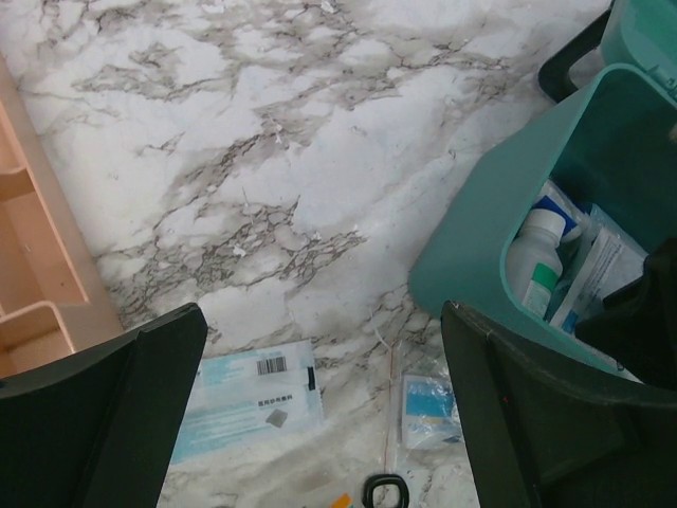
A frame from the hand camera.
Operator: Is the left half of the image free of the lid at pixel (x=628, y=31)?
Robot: yes
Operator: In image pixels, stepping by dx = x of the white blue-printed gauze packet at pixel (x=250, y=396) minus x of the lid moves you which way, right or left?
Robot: left
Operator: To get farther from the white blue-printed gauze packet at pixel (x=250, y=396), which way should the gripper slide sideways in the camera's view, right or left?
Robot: right
